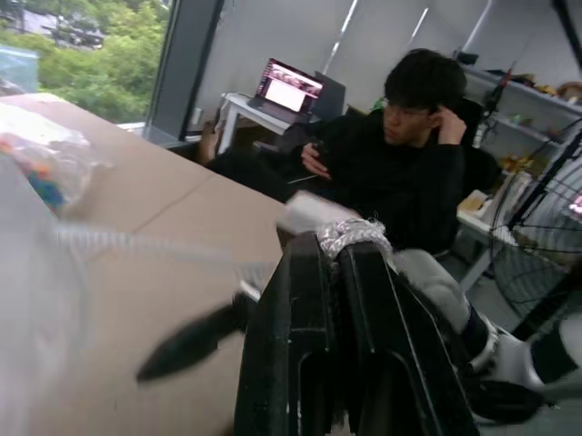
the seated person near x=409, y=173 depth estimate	92.8 centimetres
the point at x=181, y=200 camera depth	54.4 centimetres
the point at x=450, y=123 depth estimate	90.2 centimetres
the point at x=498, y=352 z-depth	32.7 centimetres
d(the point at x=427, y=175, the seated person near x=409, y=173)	4.6 centimetres
